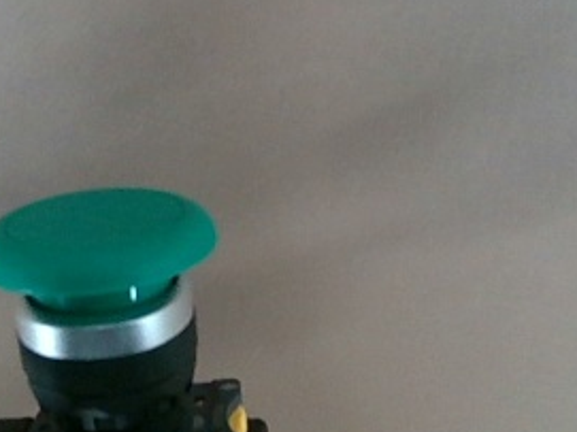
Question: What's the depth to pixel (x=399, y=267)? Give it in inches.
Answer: 10

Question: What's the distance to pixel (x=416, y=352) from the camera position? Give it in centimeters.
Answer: 27

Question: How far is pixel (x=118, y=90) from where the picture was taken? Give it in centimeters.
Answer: 23

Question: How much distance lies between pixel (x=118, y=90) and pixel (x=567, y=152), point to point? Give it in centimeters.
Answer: 13

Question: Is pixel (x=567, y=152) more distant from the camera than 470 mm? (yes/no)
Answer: No.

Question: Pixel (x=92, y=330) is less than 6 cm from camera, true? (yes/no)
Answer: No.

